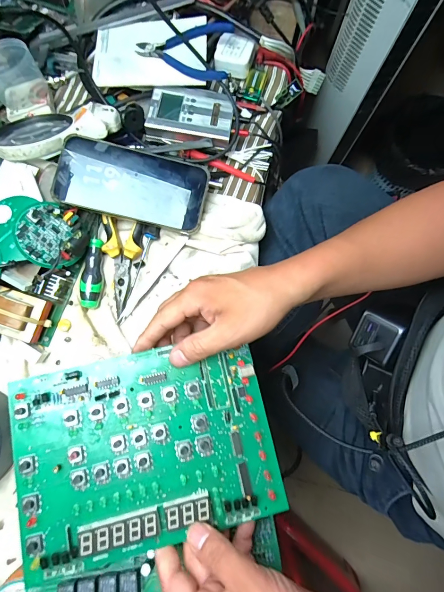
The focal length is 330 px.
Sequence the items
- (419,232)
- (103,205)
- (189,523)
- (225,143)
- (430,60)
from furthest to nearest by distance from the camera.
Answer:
(430,60) → (225,143) → (103,205) → (419,232) → (189,523)

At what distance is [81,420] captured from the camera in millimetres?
289

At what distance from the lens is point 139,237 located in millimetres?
381

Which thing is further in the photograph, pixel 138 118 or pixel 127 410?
pixel 138 118

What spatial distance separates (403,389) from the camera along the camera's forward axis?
0.361 metres

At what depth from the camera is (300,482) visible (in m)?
0.955

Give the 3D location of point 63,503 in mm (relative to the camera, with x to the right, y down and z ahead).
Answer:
(-132, 172, 276)

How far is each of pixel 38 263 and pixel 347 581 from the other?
947 mm

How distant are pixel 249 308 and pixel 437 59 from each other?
47.71 inches

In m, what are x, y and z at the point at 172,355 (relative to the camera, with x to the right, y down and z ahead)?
(-0.045, 0.054, 0.300)

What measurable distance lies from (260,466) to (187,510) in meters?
0.071

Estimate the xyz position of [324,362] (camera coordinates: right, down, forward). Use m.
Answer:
(0.159, 0.103, 0.517)

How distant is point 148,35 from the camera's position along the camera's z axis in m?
0.402

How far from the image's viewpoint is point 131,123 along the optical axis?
1.271ft

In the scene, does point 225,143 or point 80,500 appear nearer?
point 80,500

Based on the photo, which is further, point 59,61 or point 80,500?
point 59,61

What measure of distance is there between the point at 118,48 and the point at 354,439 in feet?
1.924

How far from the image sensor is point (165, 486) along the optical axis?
11.29 inches

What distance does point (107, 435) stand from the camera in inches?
11.39

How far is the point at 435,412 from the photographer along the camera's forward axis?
0.320 meters

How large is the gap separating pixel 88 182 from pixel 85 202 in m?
0.022

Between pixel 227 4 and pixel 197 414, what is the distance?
0.486 metres

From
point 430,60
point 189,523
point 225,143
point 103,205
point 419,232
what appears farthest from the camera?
point 430,60
